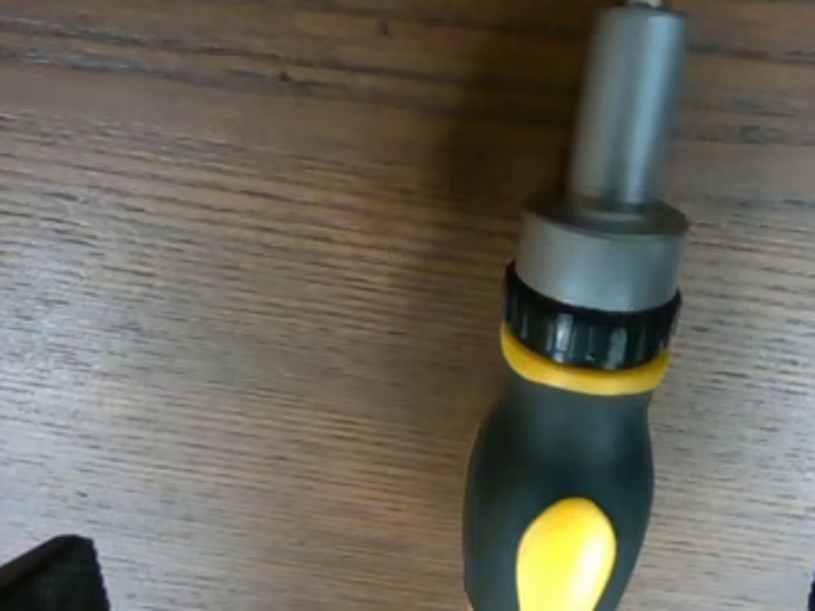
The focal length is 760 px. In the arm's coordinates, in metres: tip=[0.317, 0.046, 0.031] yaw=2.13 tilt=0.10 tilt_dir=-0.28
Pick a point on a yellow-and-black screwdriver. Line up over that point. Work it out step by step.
Yellow-and-black screwdriver: at (558, 502)
Going straight down, the gripper lands at: (469, 453)
Offset right in the picture ≈ 0.013 m
Offset up in the picture ≈ -0.001 m
Picture right, in the arm's axes = (cos(yaw), sin(yaw)) = (cos(2.13), sin(2.13)) = (-0.531, 0.848)
Picture up, in the arm's axes = (-sin(yaw), cos(yaw)) = (-0.848, -0.531)
Move = offset right × picture right + offset up × picture up = 0.013 × (-0.531, 0.848) + (-0.001) × (-0.848, -0.531) = (-0.006, 0.012) m
Goal = tip + move = (0.317, 0.046) + (-0.006, 0.012) = (0.311, 0.058) m
Length of the move = √((-0.006)² + 0.012²) = 0.013 m
Lined up to begin with (within 0.02 m)? 0.013 < 0.02, so yes
